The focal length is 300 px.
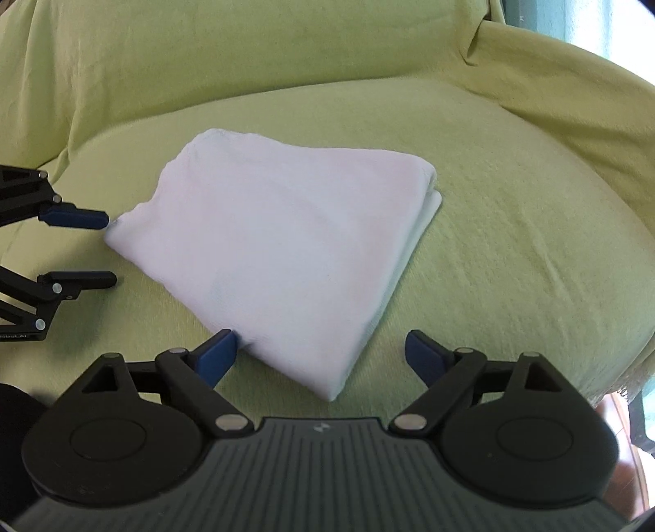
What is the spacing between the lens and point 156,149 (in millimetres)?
295

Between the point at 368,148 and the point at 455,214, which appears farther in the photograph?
the point at 368,148

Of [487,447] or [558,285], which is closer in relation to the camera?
[487,447]

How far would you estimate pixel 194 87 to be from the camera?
1.383ft

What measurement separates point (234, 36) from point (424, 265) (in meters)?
0.485

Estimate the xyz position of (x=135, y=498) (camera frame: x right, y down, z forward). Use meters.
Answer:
(-0.033, 0.039, 0.034)

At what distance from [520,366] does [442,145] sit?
0.251m

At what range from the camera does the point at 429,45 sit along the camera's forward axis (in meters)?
0.457

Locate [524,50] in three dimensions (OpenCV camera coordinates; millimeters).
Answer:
(348, -394, 346)

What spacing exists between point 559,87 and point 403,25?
301 millimetres

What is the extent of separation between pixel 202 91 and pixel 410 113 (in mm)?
356

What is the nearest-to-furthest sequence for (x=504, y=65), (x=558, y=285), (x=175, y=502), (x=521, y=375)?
(x=175, y=502)
(x=521, y=375)
(x=558, y=285)
(x=504, y=65)

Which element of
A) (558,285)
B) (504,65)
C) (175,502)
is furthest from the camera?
(504,65)

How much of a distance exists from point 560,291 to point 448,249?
81 mm

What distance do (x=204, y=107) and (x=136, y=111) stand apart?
162 millimetres

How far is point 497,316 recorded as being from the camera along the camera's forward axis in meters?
0.145

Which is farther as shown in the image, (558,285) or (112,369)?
(558,285)

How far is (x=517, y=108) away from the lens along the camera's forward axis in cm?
40.2

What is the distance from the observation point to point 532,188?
8.62 inches

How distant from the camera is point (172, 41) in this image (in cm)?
34.6

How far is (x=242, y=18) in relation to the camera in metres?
0.355

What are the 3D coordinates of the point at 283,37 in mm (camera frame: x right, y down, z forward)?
(-74, -397, 398)

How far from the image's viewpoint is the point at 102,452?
4.1 cm
